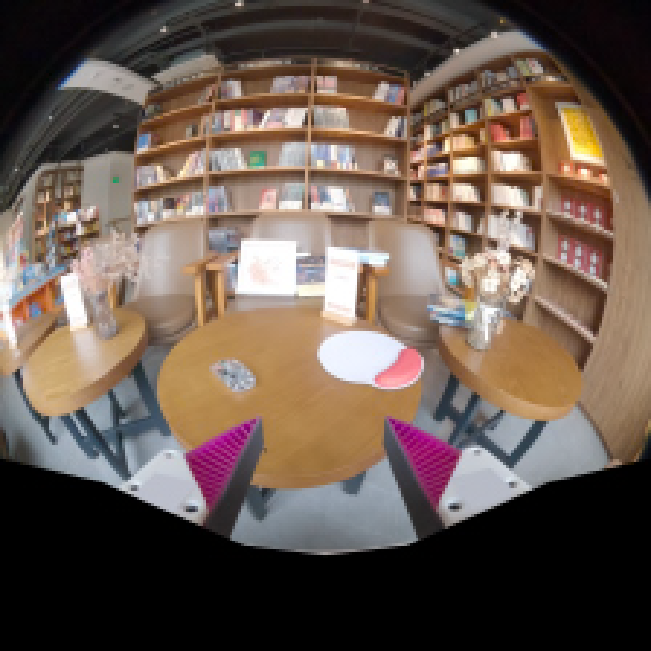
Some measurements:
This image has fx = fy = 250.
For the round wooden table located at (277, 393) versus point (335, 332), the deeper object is point (335, 332).
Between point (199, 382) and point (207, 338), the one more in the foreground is point (199, 382).
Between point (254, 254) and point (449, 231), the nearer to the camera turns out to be point (254, 254).
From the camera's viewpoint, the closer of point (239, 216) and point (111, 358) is point (111, 358).
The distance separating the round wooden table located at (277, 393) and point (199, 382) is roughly 17 cm.
